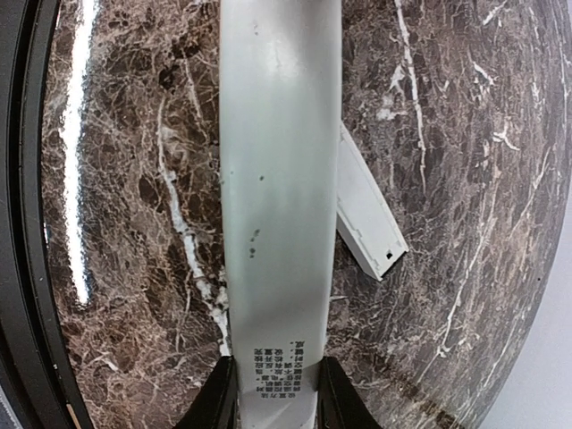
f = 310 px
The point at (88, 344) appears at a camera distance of 14 centimeters.
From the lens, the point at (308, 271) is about 8 centimeters away.
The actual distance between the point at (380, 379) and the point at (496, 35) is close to 36 centimeters.
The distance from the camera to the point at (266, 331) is 8 centimeters.
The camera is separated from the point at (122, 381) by 15 centimeters.
